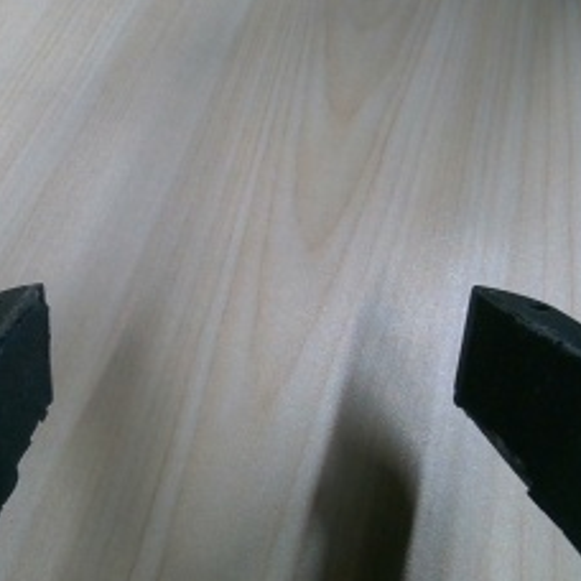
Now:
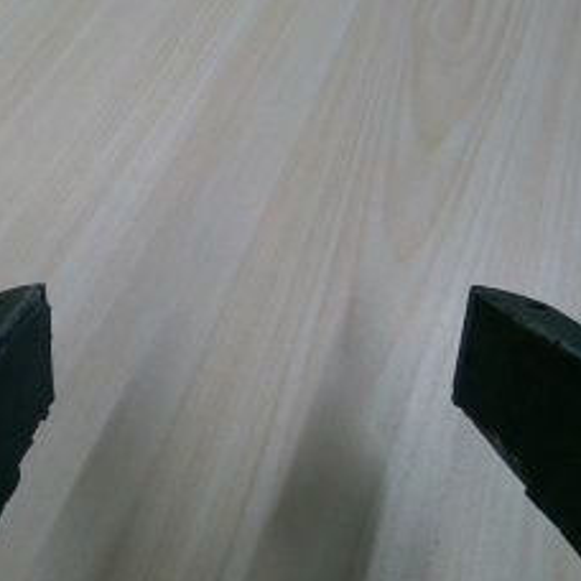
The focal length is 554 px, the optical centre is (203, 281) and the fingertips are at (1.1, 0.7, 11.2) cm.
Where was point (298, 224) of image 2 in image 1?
[200, 218]
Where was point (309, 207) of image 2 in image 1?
[212, 198]
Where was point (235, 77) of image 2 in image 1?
[131, 59]
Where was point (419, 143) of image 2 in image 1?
[331, 117]
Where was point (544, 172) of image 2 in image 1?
[466, 138]
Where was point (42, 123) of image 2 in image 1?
out of view
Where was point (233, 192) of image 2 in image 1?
[128, 187]
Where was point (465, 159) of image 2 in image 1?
[381, 130]
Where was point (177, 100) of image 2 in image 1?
[66, 90]
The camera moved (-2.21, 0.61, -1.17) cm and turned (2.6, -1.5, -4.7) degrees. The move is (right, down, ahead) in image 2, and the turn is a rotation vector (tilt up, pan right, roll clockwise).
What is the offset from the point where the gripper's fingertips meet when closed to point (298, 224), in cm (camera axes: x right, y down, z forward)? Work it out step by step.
In image 1: (200, 218)
Lens distortion: small
With the camera's turn undone = (200, 218) rotated by (-2.6, 1.5, 4.7) degrees = (219, 244)
Disparity in x = 219 - 298 = -79 px
Pixels from centre = 219 - 203 = 16 px
Depth = (focal length * move right - pixels from centre * move ahead) / disparity = (554 * (-2.21) - 16 * (-1.17)) / (-79) = (-1224.34 - (-18.72)) / (-79) = -1205.62 / (-79) = 15.3 cm
Right of the camera = (x - centre x) * depth / focal length = (298 - 203) * 15.3 / 554 = 2.6 cm
Down from the camera = (y - centre y) * depth / focal length = (224 - 281) * 15.3 / 554 = -1.6 cm
Offset = (right, down, depth) - fingertips = (2.6, -1.6, 15.3) - (1.1, 0.7, 11.2) = (1.5, -2.3, 4.1) cm
Would closing now pinch that exact spot? no
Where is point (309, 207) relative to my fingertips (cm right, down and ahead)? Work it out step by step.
In image 1: (212, 198)
Lens distortion: small
With the camera's turn undone = (212, 198) rotated by (-2.6, 1.5, 4.7) degrees = (232, 225)
Disparity in x = 232 - 309 = -77 px
Pixels from centre = 232 - 203 = 29 px
Depth = (focal length * move right - pixels from centre * move ahead) / disparity = (554 * (-2.21) - 29 * (-1.17)) / (-77) = (-1224.34 - (-33.93)) / (-77) = -1190.41 / (-77) = 15.5 cm
Right of the camera = (x - centre x) * depth / focal length = (309 - 203) * 15.5 / 554 = 3.0 cm
Down from the camera = (y - centre y) * depth / focal length = (207 - 281) * 15.5 / 554 = -2.1 cm
Offset = (right, down, depth) - fingertips = (3.0, -2.1, 15.5) - (1.1, 0.7, 11.2) = (1.9, -2.8, 4.3) cm
Would closing now pinch that exact spot? no
